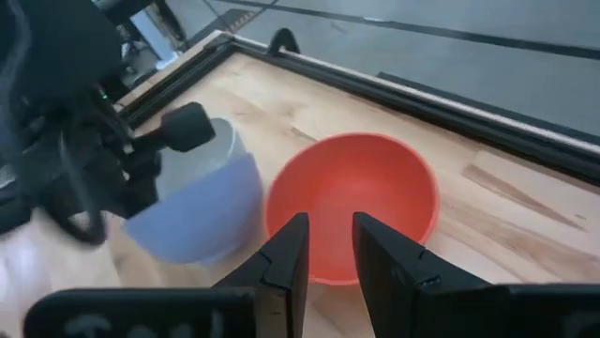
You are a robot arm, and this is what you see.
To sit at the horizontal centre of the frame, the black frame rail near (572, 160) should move left.
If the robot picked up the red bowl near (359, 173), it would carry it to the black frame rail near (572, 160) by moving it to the right in the frame.
